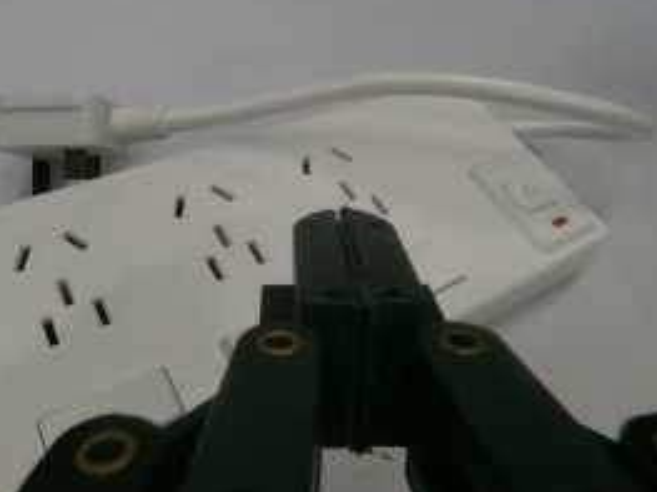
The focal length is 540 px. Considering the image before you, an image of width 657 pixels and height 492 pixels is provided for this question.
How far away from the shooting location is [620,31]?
32.7 centimetres

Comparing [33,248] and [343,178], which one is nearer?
[33,248]

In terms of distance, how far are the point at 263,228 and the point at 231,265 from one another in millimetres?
16

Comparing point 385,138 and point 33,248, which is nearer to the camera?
point 33,248

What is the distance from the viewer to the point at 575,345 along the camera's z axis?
0.622ft

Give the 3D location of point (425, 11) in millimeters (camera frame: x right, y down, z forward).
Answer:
(53, -128, 296)

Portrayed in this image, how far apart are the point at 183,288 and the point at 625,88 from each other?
0.854ft

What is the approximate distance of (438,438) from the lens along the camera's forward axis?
70 mm

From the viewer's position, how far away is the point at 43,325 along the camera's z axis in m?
0.13

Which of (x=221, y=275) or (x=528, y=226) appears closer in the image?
(x=221, y=275)

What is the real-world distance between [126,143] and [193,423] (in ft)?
0.41

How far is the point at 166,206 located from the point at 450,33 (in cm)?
20.0

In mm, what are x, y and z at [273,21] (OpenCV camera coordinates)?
(-27, -111, 261)

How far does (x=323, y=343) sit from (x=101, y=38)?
8.17 inches

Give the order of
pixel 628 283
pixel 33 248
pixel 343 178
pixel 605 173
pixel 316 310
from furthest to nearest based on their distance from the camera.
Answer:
pixel 605 173 > pixel 628 283 > pixel 343 178 > pixel 33 248 > pixel 316 310

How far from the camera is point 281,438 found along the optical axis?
5.6 centimetres

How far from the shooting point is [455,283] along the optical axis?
0.16 m

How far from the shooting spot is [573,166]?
0.802 ft

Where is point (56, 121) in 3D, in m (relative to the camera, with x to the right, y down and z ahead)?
(-0.080, -0.037, 0.152)

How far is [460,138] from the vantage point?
0.20 metres

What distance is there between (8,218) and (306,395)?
0.384ft

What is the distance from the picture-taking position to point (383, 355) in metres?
0.08

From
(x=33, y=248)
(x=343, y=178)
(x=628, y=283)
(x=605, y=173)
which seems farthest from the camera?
(x=605, y=173)
